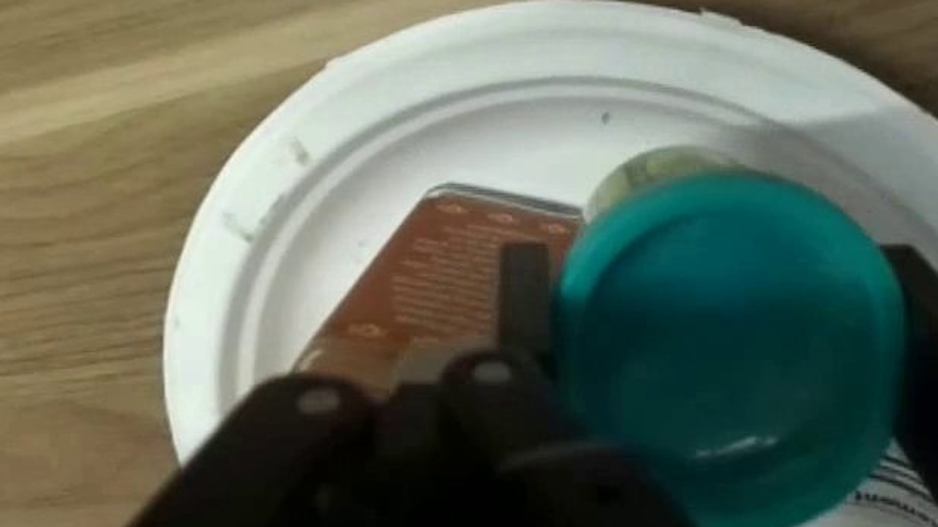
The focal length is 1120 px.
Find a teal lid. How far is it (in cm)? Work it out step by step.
Location: (727, 299)
Opposite edges: (601, 217), (874, 463)
Size in the image = √((874 - 601)² + (463 - 217)²) = 367 px
Real size ≈ 5.0 cm
Distance = focal length · real size / size in the image = 1120 · 5.0 / 367 = 15.3 cm
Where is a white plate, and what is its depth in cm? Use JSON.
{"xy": [523, 92], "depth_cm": 23.4}
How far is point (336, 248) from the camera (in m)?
0.270
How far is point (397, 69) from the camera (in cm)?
23.2
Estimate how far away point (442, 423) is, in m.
0.121
